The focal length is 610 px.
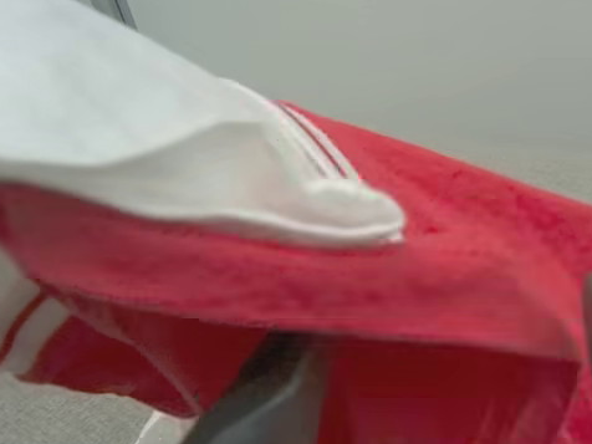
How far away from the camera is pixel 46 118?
0.087 metres

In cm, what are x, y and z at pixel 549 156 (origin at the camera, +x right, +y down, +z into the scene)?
(17.1, -4.5, 39.9)

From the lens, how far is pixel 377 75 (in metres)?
0.856

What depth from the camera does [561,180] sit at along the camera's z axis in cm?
35.8

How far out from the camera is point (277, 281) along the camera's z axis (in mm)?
85

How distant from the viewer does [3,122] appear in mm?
86

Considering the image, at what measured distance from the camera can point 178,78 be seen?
96mm

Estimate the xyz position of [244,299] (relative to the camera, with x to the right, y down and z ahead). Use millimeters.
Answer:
(-7, 10, 85)

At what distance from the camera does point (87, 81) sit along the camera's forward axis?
0.302ft

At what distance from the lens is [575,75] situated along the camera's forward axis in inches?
25.86

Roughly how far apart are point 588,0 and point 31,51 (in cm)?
65.1

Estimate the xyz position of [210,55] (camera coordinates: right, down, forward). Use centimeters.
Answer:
(-13.3, -27.0, 107.0)

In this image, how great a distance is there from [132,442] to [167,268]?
21.1 cm

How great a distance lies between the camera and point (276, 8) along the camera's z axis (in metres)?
0.920
